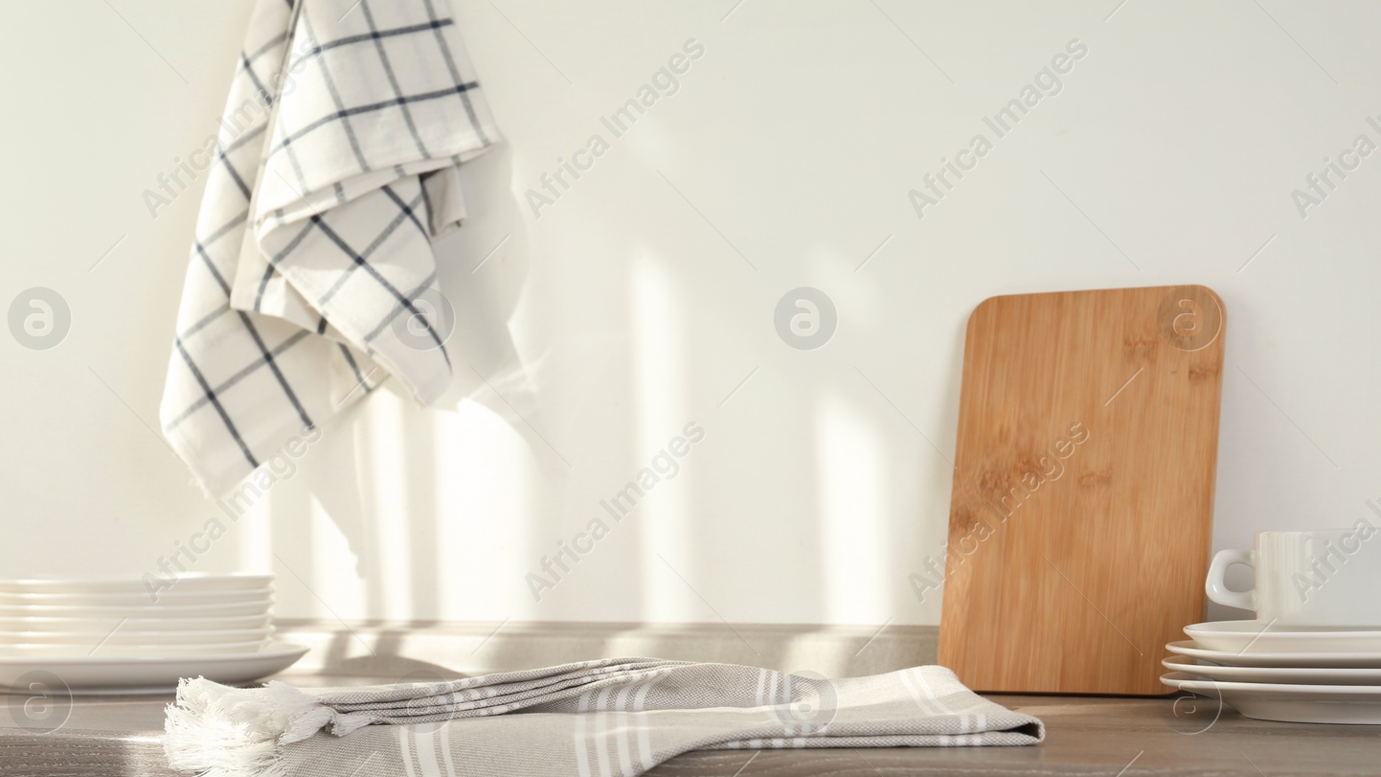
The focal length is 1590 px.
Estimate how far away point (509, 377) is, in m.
1.28
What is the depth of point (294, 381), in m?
1.30
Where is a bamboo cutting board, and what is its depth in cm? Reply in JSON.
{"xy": [1081, 488], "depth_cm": 111.1}
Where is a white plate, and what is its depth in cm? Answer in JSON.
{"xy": [111, 670], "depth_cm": 111.4}
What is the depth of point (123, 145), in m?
1.39
